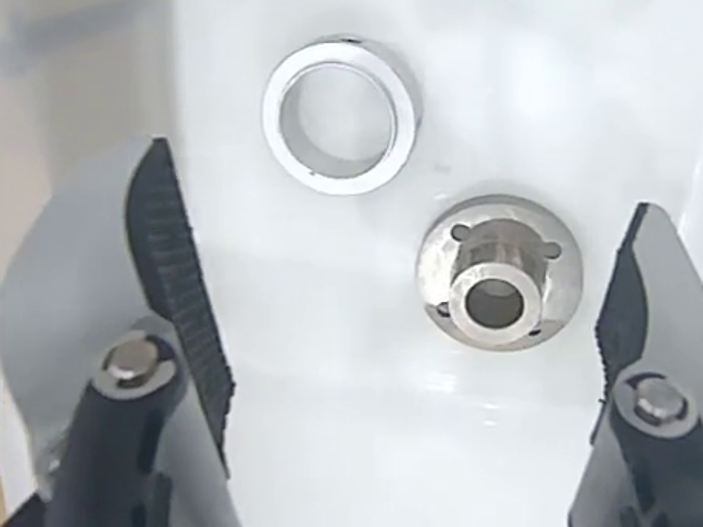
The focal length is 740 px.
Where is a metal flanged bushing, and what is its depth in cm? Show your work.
Position in the image: (494, 265)
Endpoints: (418, 273), (580, 273)
Size in pixels = 580 - 418 = 162 px
True size ≈ 5.2 cm
Distance = focal length · true size / size in pixels = 740 · 5.2 / 162 = 23.8 cm
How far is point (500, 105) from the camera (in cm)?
23.1
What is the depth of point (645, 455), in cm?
8.2
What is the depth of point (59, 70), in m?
0.190
